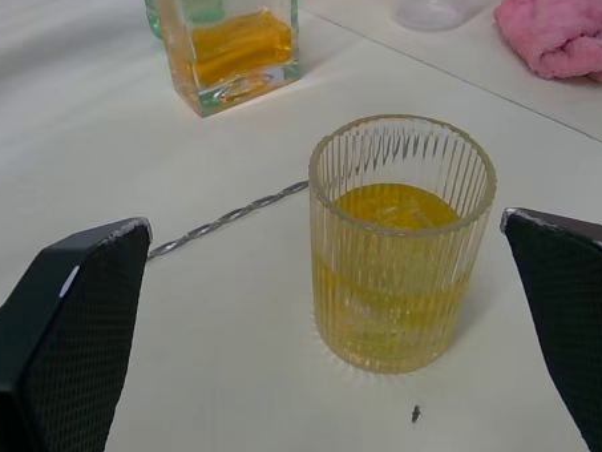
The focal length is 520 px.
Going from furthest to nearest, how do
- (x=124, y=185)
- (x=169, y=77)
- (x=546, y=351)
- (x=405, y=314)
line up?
1. (x=169, y=77)
2. (x=124, y=185)
3. (x=405, y=314)
4. (x=546, y=351)

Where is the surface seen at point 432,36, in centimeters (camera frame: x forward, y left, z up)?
(45.0, -11.5, 16.5)

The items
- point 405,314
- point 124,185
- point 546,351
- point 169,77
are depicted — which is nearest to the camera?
point 546,351

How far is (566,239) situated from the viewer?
83 millimetres

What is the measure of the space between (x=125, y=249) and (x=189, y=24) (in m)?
0.29

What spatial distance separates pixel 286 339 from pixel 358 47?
0.29m

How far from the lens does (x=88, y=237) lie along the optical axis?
0.08 metres

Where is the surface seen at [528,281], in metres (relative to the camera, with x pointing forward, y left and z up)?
(0.098, -0.042, -0.010)

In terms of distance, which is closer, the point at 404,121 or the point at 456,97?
the point at 404,121

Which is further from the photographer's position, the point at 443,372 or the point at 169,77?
the point at 169,77

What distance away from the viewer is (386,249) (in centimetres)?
18.2

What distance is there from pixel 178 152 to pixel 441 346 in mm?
213

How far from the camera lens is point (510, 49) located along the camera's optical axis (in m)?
0.42

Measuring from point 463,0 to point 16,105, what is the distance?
386 millimetres

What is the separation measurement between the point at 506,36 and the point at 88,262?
0.42 meters

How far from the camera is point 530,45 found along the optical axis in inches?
15.15

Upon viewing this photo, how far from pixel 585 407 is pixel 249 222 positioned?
0.24 m

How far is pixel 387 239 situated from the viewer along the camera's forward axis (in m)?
0.18

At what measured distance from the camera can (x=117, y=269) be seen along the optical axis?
8.3 cm

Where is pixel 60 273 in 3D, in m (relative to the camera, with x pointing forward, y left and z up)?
(0.069, 0.032, -0.006)

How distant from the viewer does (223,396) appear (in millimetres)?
235

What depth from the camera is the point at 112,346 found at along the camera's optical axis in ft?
0.26

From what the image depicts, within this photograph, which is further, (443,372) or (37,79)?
(37,79)
